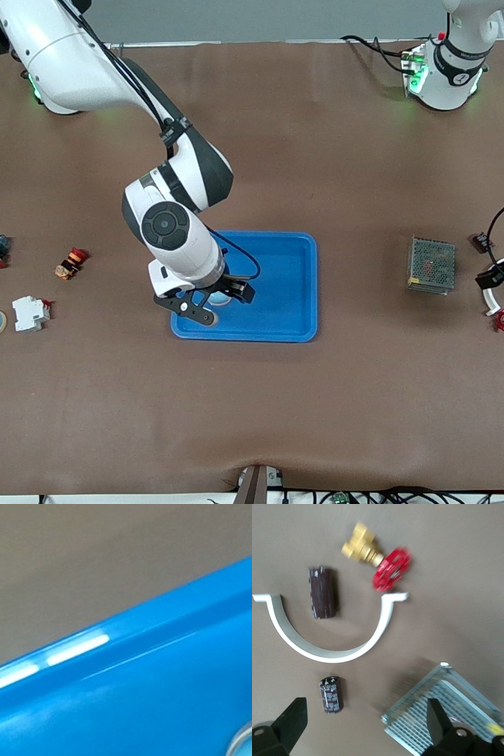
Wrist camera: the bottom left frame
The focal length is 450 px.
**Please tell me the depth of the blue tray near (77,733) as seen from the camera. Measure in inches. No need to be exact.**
11 in.

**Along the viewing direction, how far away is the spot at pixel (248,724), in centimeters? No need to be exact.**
24 cm.

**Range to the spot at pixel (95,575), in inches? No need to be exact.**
11 in.

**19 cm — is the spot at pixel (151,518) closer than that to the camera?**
No.

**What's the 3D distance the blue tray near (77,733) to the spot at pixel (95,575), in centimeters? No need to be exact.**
10 cm.

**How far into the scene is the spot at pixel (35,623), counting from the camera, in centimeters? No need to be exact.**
28 cm.

